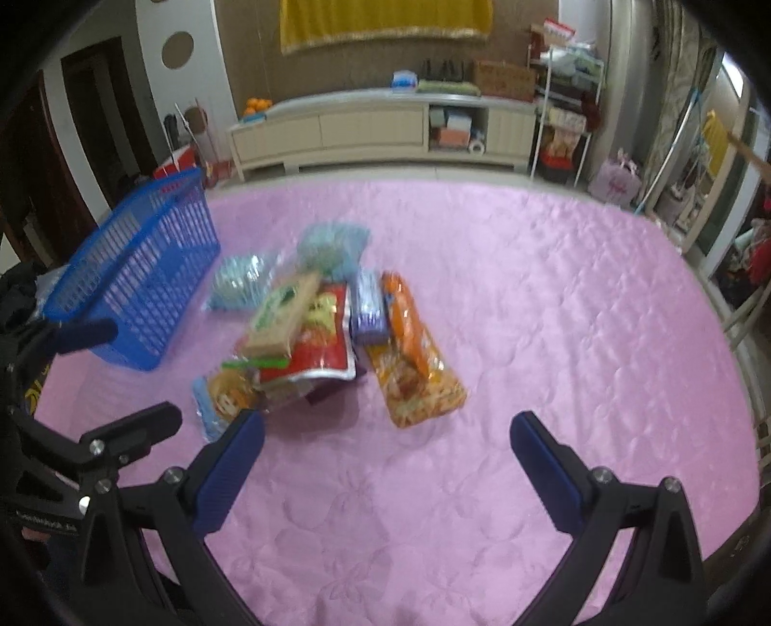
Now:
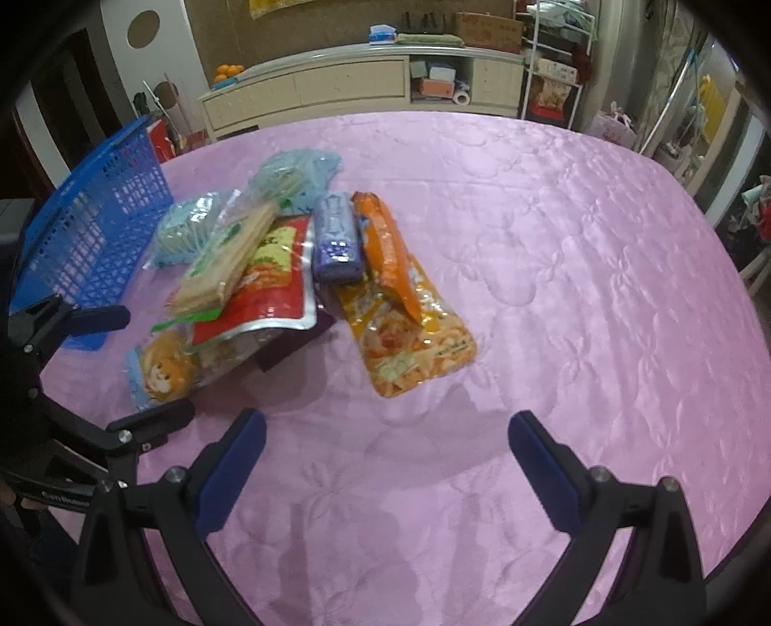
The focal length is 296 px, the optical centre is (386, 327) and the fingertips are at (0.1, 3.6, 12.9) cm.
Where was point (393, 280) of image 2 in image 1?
[410, 348]
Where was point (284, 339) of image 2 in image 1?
[331, 384]
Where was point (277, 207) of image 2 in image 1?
[321, 277]
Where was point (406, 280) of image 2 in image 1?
[419, 347]
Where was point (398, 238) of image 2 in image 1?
[414, 313]
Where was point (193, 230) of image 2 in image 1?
[249, 286]
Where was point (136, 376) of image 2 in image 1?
[204, 400]
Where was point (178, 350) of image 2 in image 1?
[245, 384]
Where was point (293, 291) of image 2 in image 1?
[339, 349]
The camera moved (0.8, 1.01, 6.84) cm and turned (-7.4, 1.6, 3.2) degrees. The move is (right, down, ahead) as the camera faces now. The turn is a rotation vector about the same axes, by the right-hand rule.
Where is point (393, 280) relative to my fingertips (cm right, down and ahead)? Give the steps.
Match in image 1: (410, 348)
Lens distortion: small
Corrected for the turn = (410, 348) rotated by (7.4, -1.6, -3.2) degrees = (402, 309)
Parallax in y = 309 − 280 = 29 px
Pixels from centre = 309 − 327 = -18 px
Depth = (focal length × move down − pixels from centre × move ahead) ÷ parallax = (296 × 1.01 − (-18) × 6.84) ÷ 29 = (298.96 − (-123.12)) ÷ 29 = 422.08 ÷ 29 = 14.6 cm
Right of the camera = (x − centre x) × depth ÷ focal length = (393 − 386) × 14.6 ÷ 296 = 0.3 cm
Down from the camera = (y − centre y) × depth ÷ focal length = (280 − 327) × 14.6 ÷ 296 = -2.3 cm
Offset = (right, down, depth) − fingertips = (0.3, -2.3, 14.6) − (0.1, 3.6, 12.9) = (0.2, -5.9, 1.7) cm
If I closed now, would that point be between the fingertips? no
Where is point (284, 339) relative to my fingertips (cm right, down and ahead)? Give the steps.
Match in image 1: (331, 384)
Lens distortion: small
Corrected for the turn = (331, 384) rotated by (7.4, -1.6, -3.2) degrees = (326, 348)
Parallax in x = 326 − 284 = 42 px
Pixels from centre = 326 − 386 = -60 px
Depth = (focal length × move right − pixels from centre × move ahead) ÷ parallax = (296 × 0.8 − (-60) × 6.84) ÷ 42 = (236.8 − (-410.4)) ÷ 42 = 647.2 ÷ 42 = 15.4 cm
Right of the camera ≈ -5.6 cm
Down from the camera ≈ 0.7 cm
Offset = (right, down, depth) − fingertips = (-5.6, 0.7, 15.4) − (0.1, 3.6, 12.9) = (-5.7, -2.9, 2.5) cm
If I closed now, would that point be between the fingertips? no
